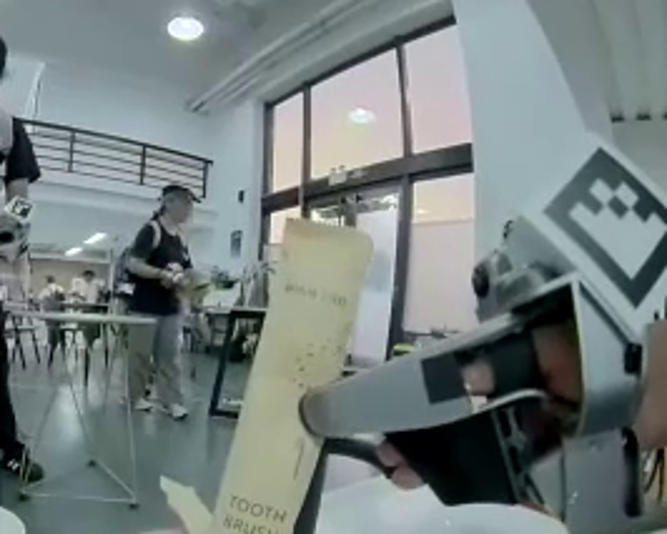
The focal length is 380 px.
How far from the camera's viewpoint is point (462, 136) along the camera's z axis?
4595 millimetres

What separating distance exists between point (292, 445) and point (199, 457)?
171.0cm

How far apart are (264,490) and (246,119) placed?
686.6cm

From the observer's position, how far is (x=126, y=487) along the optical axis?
108.1cm

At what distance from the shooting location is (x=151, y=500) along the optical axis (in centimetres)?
105.6

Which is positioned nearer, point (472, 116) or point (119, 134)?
point (472, 116)

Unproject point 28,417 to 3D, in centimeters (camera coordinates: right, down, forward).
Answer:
(-167.6, 79.3, 153.5)

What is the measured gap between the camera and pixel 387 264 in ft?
16.377

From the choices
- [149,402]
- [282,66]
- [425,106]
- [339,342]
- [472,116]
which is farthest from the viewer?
[282,66]

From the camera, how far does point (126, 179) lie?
566.0 centimetres

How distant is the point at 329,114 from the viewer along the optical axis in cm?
586.7

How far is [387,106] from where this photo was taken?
5.270 meters

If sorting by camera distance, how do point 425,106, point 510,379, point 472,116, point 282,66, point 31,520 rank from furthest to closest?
1. point 282,66
2. point 425,106
3. point 472,116
4. point 31,520
5. point 510,379

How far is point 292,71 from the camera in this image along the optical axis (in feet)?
18.825

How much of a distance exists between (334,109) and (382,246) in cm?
221.4

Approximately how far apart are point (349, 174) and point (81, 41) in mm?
4440

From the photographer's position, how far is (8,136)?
0.959 meters

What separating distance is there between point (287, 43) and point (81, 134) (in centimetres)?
331.6

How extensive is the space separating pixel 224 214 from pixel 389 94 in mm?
3112

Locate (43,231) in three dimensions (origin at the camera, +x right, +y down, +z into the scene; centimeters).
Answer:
(-411.4, -78.4, 461.6)

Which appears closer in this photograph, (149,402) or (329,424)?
(329,424)

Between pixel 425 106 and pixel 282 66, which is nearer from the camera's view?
pixel 425 106

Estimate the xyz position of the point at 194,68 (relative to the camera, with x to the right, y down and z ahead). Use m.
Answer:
(-2.071, -3.500, 6.223)
